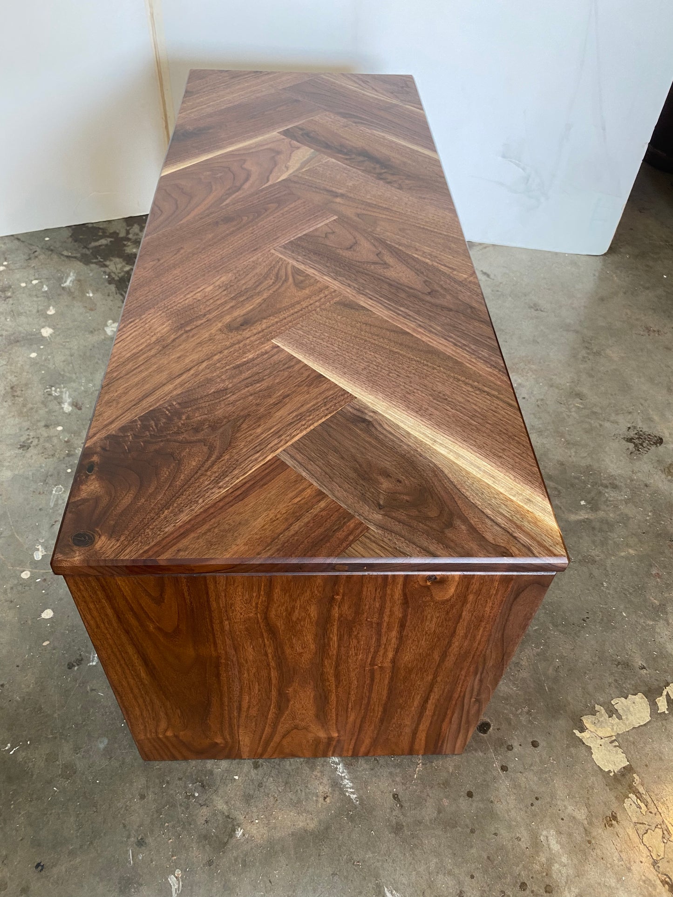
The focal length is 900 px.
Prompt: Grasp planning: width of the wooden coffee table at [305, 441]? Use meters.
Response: 0.573 m

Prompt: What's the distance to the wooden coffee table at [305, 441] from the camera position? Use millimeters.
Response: 1116 mm

